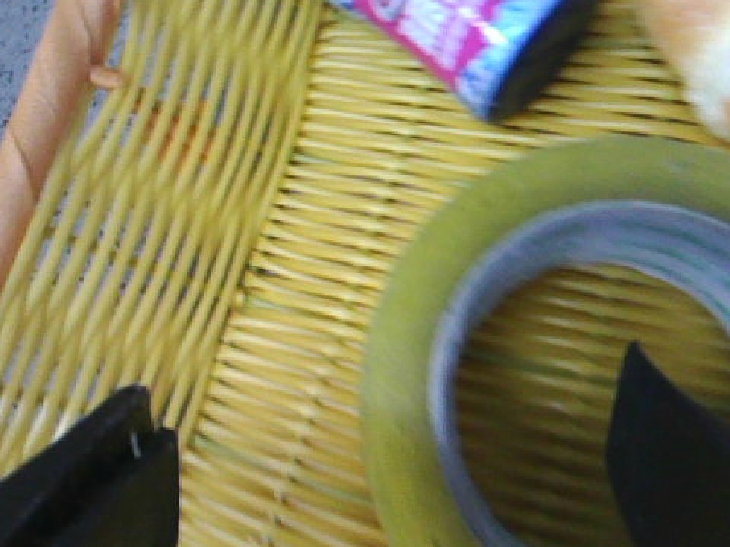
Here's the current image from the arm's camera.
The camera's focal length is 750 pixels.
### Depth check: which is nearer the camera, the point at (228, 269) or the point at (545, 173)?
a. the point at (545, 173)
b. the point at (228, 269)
a

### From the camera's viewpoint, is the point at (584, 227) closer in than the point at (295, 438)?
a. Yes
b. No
a

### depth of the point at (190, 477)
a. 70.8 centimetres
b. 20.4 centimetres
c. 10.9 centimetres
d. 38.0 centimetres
b

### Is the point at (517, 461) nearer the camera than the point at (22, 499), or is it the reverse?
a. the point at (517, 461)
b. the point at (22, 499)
b

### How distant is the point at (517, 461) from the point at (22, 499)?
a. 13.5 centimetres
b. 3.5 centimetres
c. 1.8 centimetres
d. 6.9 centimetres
a

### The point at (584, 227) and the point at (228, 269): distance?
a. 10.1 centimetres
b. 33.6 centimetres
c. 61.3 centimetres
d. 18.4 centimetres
a

